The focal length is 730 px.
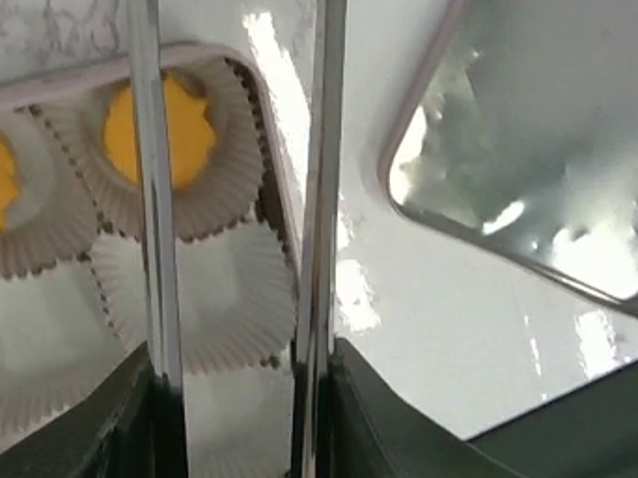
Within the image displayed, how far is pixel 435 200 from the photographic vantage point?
0.331 metres

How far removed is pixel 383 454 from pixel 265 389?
0.239 metres

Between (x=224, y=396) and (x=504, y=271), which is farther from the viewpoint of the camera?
(x=504, y=271)

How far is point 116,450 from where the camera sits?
3.39 inches

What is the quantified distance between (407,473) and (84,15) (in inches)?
9.20

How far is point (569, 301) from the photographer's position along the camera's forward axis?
37.3 cm

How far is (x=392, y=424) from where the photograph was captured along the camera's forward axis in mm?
97

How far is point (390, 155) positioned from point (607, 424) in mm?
203

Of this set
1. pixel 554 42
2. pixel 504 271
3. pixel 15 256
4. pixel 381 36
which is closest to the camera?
pixel 15 256

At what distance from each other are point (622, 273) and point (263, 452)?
0.656ft

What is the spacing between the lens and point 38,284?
28.3cm

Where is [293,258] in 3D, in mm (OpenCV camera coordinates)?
(-10, 8, 280)

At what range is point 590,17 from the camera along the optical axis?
13.01 inches

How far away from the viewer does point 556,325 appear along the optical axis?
0.374 metres

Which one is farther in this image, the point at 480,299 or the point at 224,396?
the point at 480,299

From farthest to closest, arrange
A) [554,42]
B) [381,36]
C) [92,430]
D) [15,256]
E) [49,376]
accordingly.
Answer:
[554,42], [381,36], [49,376], [15,256], [92,430]

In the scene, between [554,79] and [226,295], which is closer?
[226,295]

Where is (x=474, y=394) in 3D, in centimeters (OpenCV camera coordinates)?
(7.7, 7.8, 37.1)

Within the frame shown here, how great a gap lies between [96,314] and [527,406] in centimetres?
22.4

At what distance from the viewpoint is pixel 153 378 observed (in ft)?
0.378

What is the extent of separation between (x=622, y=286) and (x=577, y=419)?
0.074 metres

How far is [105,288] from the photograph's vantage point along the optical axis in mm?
260

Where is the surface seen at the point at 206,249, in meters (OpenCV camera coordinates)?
(-0.047, 0.004, 0.298)
